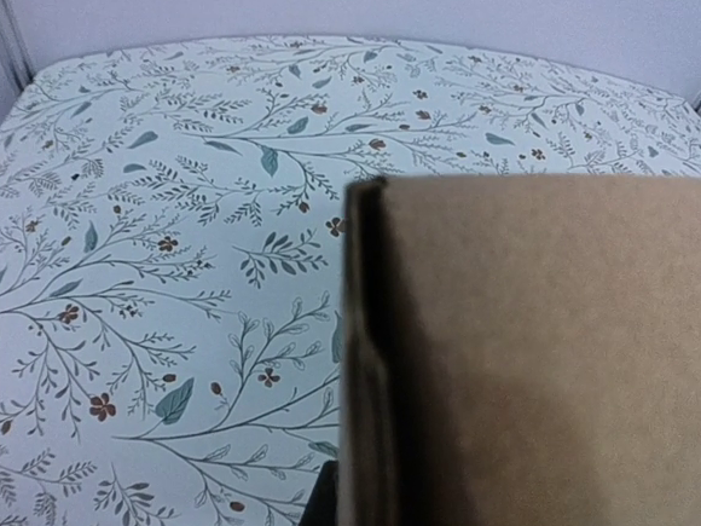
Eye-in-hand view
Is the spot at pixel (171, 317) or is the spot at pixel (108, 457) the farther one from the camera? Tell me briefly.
My answer is the spot at pixel (171, 317).

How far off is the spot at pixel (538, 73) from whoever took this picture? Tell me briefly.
Close to 50.0 cm.

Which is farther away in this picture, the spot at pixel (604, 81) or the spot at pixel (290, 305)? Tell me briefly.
It would be the spot at pixel (604, 81).

